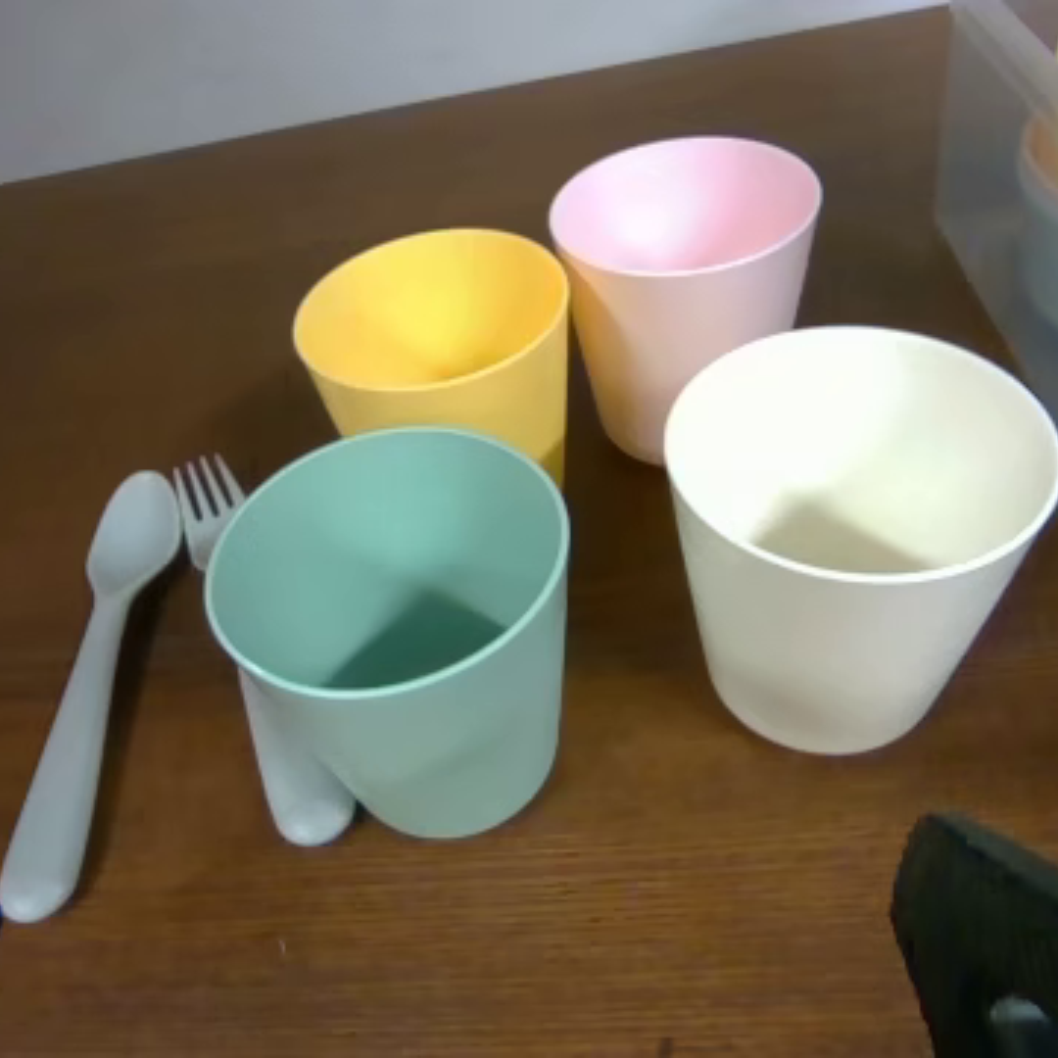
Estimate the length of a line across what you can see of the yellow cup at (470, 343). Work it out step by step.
Actual size ≈ 7.8 cm
Edge pixels: (301, 306), (565, 364)
Size in pixels = √((565 − 301)² + (364 − 306)²) = 270 px
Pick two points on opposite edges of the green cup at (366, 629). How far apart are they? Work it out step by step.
Actual size ≈ 7.3 cm
Edge pixels: (210, 622), (563, 639)
Size in pixels = √((563 − 210)² + (639 − 622)²) = 353 px
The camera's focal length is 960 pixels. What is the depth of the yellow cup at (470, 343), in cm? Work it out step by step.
Depth = focal length × actual size ÷ size in pixels = 960 × 7.8 ÷ 270 = 27.7 cm
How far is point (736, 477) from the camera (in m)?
0.24
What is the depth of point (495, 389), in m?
0.24
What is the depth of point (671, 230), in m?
0.31
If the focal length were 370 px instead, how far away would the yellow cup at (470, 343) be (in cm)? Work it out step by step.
Depth = focal length × actual size ÷ size in pixels = 370 × 7.8 ÷ 270 = 10.7 cm
